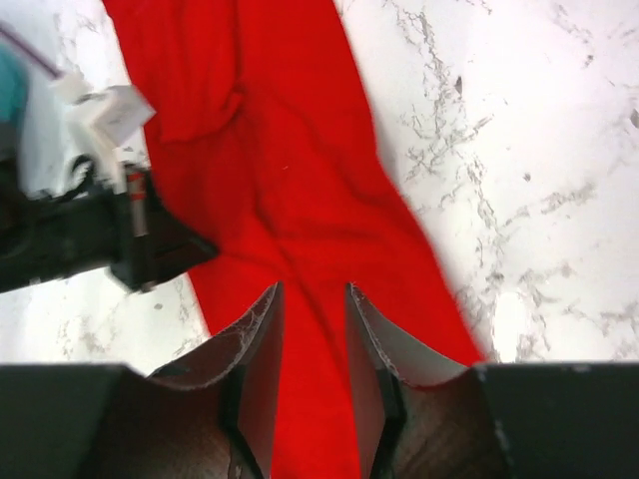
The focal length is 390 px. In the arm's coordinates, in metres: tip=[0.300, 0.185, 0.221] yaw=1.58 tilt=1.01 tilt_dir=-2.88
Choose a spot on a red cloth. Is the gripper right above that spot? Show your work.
Red cloth: at (261, 137)
Where the gripper would land: (399, 284)
Error right in the picture: about -0.127 m
Error up in the picture: about 0.141 m
Picture right, in the arm's axes = (cos(yaw), sin(yaw)) = (cos(1.58), sin(1.58)) = (-0.009, 1.000)
Picture up, in the arm's axes = (-sin(yaw), cos(yaw)) = (-1.000, -0.009)
Move = error right * picture right + error up * picture up = -0.127 * (-0.009, 1.000) + 0.141 * (-1.000, -0.009) = (-0.140, -0.128) m
New position = tip + move = (0.300, 0.185) + (-0.140, -0.128) = (0.160, 0.057) m
Distance to move = sqrt((-0.140)^2 + (-0.128)^2) = 0.190 m
Lined up (within 0.02 m)? 0.190 >= 0.02, so no
